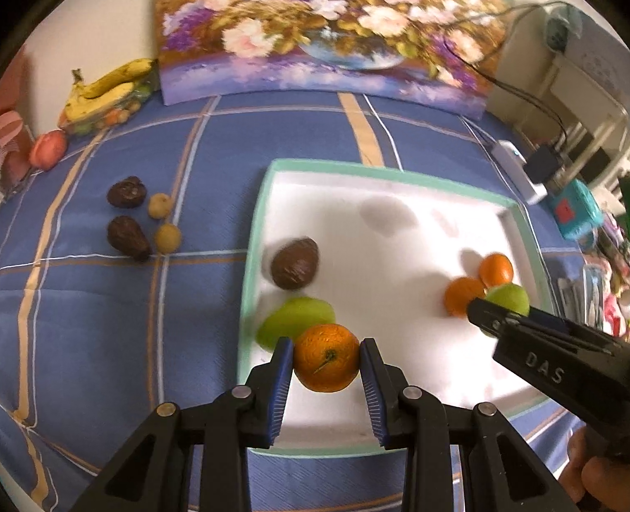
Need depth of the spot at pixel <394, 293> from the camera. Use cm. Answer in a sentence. The camera is separated from the spot at pixel <394, 293> by 20.8cm.
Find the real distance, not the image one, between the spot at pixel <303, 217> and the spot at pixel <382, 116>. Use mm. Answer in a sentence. distance from the spot at pixel <303, 217> to the spot at pixel <382, 116> is roughly 225mm
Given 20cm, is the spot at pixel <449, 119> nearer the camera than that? no
